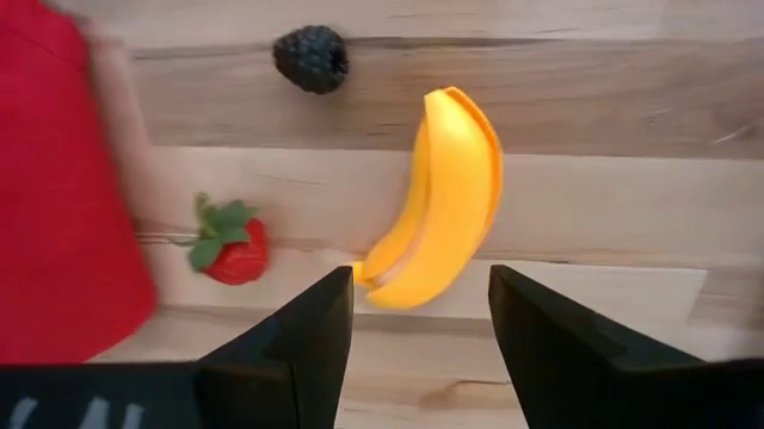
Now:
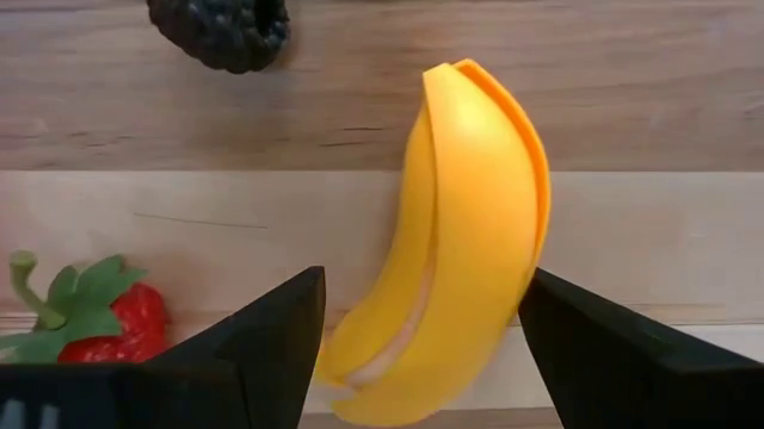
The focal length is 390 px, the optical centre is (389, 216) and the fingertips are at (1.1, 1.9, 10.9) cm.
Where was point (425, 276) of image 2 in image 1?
[421, 223]
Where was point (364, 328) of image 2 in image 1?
[386, 247]
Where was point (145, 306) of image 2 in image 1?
[258, 230]
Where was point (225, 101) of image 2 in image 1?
[309, 107]
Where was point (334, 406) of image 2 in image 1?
[367, 300]
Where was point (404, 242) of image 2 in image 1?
[411, 193]
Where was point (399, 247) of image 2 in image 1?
[410, 199]
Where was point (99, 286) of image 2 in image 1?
[233, 216]
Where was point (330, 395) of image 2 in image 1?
[364, 291]
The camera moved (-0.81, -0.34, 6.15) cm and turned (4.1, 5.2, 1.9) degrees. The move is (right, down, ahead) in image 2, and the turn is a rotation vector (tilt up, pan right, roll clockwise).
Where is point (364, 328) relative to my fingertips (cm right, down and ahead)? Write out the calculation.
Same point in image 1: (386, 247)
Lens distortion: small
Without the rotation = (386, 247) rotated by (-4.1, -5.2, -1.9) degrees = (352, 276)
Disparity in y = 276 − 328 = -52 px
Pixels from centre = 276 − 216 = 60 px
Depth = (focal length × move down − pixels from centre × move ahead) / disparity = (390 × (-0.34) − 60 × 6.15) / (-52) = (-132.6 − 369) / (-52) = -501.6 / (-52) = 9.6 cm
Right of the camera = (x − centre x) × depth / focal length = (364 − 389) × 9.6 / 390 = -0.6 cm
Down from the camera = (y − centre y) × depth / focal length = (328 − 216) × 9.6 / 390 = 2.8 cm
Offset = (right, down, depth) − fingertips = (-0.6, 2.8, 9.6) − (1.1, 1.9, 10.9) = (-1.7, 0.9, -1.3) cm
Would the fingertips close on that exact spot? yes
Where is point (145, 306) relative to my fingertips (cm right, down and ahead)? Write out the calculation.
Same point in image 1: (258, 230)
Lens distortion: small
Without the rotation = (258, 230) rotated by (-4.1, -5.2, -1.9) degrees = (217, 264)
Disparity in x = 217 − 145 = 72 px
Pixels from centre = 217 − 389 = -172 px
Depth = (focal length × move right − pixels from centre × move ahead) / disparity = (390 × (-0.81) − (-172) × 6.15) / 72 = (-315.9 − (-1057.8)) / 72 = 741.9 / 72 = 10.3 cm
Right of the camera ≈ -6.6 cm
Down from the camera ≈ 2.4 cm
Offset = (right, down, depth) − fingertips = (-6.6, 2.4, 10.3) − (1.1, 1.9, 10.9) = (-7.7, 0.5, -0.6) cm
Would the fingertips close on that exact spot? no
